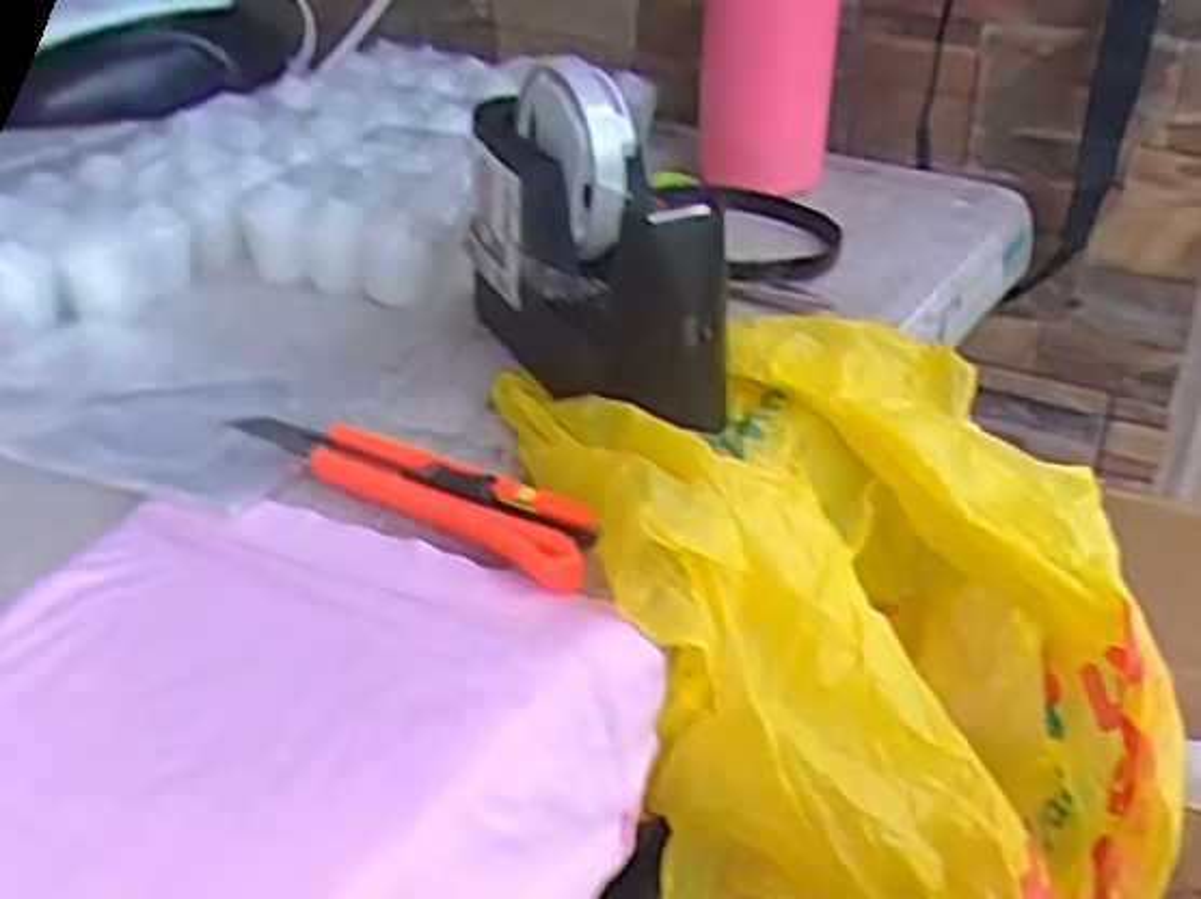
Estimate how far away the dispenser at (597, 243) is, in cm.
54.4
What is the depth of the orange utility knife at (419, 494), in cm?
47.7
